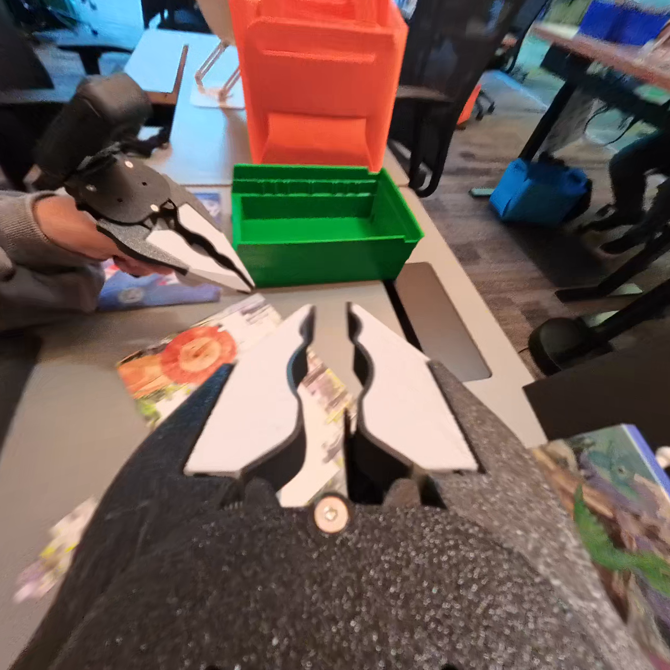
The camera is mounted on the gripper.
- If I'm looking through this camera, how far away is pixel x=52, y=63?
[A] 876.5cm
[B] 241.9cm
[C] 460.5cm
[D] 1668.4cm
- B
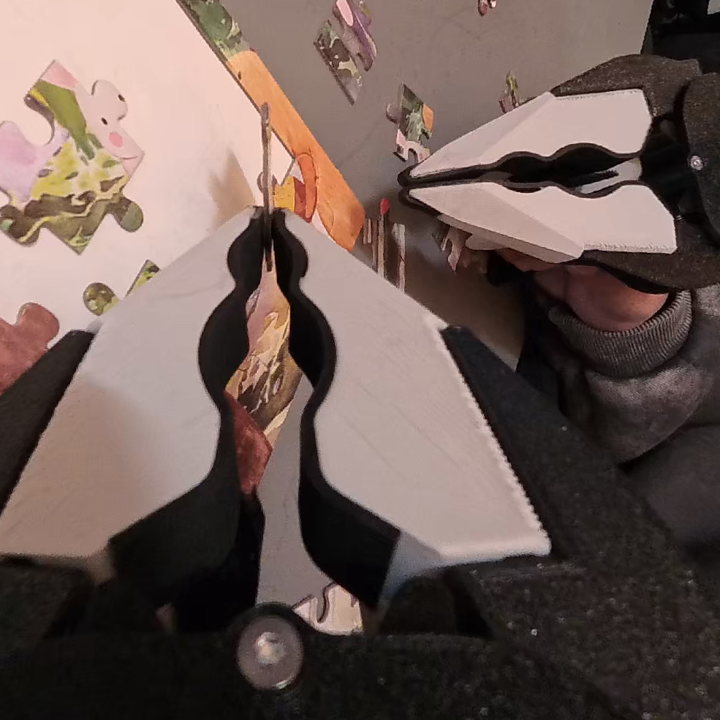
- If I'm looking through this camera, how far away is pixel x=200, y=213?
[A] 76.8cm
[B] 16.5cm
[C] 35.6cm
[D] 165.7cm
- B
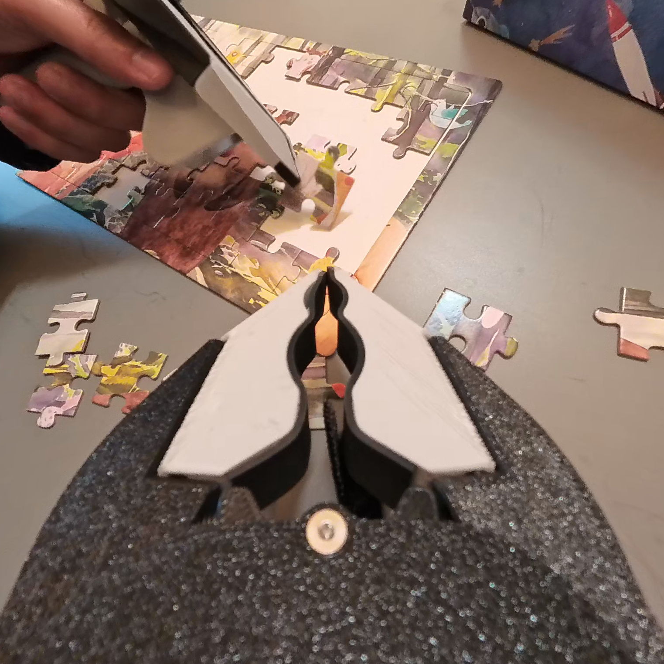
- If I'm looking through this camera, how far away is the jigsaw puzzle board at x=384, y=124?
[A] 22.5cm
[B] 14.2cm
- A
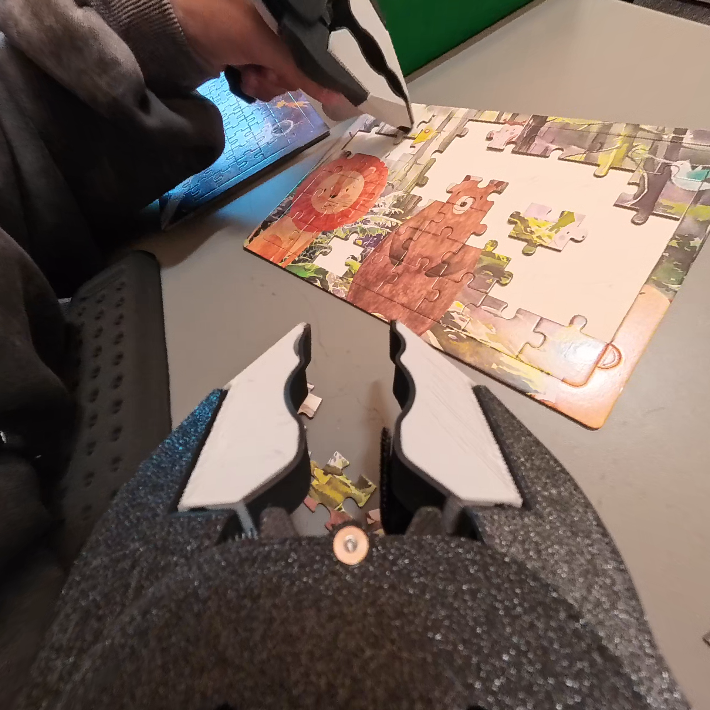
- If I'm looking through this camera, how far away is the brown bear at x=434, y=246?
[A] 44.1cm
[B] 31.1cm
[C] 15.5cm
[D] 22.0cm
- D
